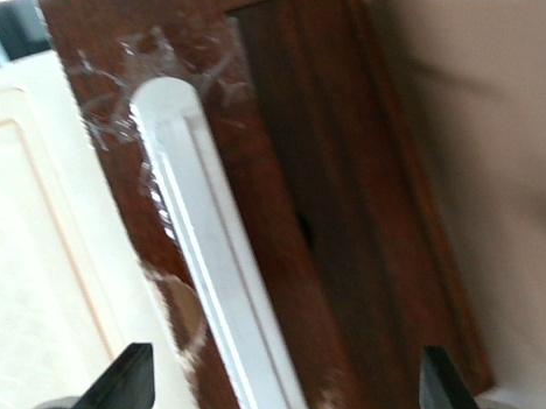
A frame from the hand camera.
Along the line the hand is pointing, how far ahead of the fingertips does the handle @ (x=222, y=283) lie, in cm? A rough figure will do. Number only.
5

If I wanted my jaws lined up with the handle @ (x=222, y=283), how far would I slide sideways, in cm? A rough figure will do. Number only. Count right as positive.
-3

